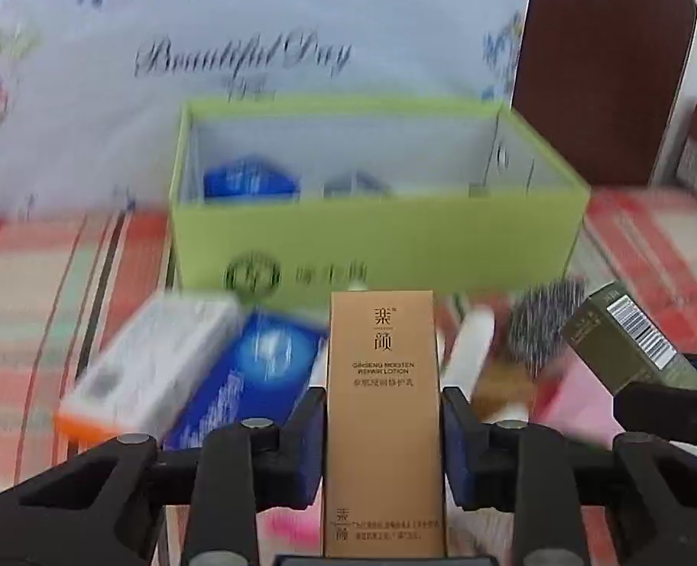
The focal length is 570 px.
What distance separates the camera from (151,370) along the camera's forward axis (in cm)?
29.1

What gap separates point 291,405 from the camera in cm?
27.8

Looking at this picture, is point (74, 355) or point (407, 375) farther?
point (74, 355)

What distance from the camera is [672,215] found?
52.2cm

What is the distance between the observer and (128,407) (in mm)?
271

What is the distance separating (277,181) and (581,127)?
317 mm

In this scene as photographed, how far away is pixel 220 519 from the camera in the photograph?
0.073 meters

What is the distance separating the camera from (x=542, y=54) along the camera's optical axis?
464mm

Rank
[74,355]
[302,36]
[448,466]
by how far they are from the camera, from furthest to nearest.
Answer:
[302,36]
[74,355]
[448,466]

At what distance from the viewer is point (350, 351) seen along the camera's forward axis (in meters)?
0.147

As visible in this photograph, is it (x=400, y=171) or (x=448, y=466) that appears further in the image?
(x=400, y=171)

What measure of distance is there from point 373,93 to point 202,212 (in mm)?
213

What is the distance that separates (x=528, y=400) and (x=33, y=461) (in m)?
0.282

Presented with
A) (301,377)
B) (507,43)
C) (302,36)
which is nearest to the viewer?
(301,377)

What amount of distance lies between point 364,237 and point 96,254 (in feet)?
0.706

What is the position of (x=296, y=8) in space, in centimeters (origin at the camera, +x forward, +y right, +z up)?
(40.0, -4.3, 21.1)

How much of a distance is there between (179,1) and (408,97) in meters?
0.207

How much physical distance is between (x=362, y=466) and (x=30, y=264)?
37.0cm

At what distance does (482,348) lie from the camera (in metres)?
0.299

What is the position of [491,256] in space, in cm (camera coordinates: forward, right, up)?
(38.1, 9.8, 1.8)

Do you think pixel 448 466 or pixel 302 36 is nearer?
pixel 448 466

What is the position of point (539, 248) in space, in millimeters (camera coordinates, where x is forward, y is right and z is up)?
(386, 135, 24)

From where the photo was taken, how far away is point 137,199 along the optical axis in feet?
1.556
